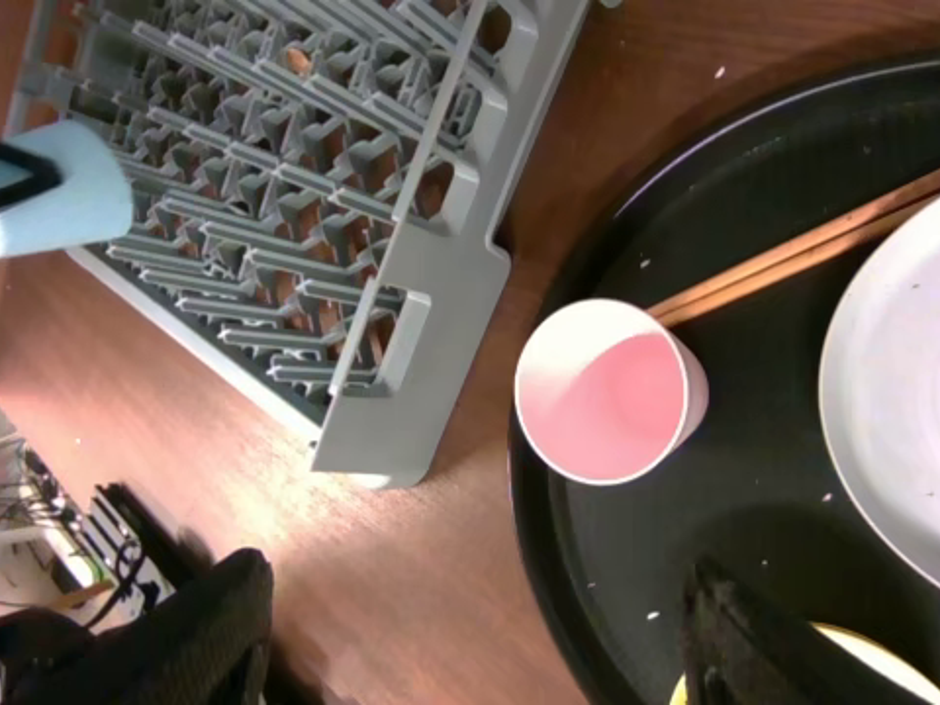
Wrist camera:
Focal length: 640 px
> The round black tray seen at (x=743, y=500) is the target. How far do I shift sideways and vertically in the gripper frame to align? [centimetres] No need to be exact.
To center the round black tray seen at (x=743, y=500) on the tool axis, the gripper moves 13 cm right and 12 cm down.
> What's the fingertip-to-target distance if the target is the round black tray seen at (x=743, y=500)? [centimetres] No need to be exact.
Around 26 cm to the round black tray seen at (x=743, y=500).
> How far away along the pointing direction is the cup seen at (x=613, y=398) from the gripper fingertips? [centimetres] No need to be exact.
20 cm from the fingertips.
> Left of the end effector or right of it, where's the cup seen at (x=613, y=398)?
Right!
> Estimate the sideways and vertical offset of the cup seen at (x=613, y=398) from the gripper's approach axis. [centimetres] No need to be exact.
In the end effector's frame, pointing the fingers straight at the cup seen at (x=613, y=398) calls for a shift of 7 cm right and 8 cm down.
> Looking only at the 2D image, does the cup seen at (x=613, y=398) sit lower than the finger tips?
No.
